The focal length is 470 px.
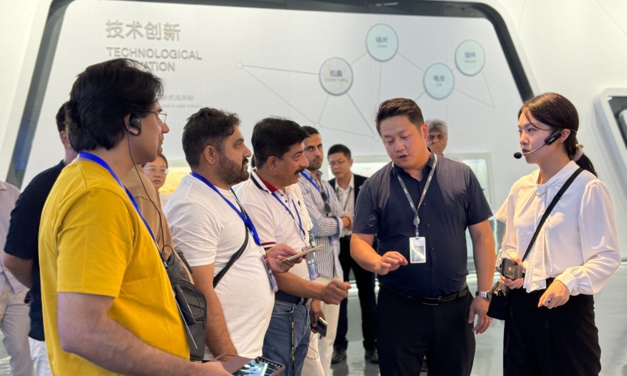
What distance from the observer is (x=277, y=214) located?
2227mm

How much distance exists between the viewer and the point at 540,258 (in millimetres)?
1940

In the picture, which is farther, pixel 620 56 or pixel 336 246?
pixel 620 56

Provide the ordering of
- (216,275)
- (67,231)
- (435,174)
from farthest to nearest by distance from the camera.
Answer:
(435,174)
(216,275)
(67,231)

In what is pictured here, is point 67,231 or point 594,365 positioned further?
point 594,365

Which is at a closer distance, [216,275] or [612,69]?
[216,275]

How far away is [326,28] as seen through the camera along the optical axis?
5.82m

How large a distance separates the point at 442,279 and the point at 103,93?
158 centimetres

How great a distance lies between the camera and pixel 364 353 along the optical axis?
162 inches

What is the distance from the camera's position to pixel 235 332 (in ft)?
5.61

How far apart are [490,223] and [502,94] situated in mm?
1815

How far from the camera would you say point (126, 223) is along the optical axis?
0.98 metres

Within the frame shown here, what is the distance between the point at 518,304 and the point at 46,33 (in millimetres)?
5063

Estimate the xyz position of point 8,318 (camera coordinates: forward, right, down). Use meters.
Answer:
(2.88, -1.88, 0.80)

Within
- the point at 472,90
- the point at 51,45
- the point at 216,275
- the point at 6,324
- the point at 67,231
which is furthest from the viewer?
the point at 472,90

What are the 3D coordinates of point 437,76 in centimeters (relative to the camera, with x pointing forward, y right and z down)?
(629, 166, -150)

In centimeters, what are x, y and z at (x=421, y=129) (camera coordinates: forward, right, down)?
(220, 51, -28)

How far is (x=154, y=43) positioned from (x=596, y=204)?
15.3ft

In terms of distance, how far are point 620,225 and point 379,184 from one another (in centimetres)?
615

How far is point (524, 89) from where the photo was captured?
6.71 metres

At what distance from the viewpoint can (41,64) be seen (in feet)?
15.9

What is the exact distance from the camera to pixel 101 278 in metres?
0.92

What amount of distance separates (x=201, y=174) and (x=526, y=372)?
1611mm
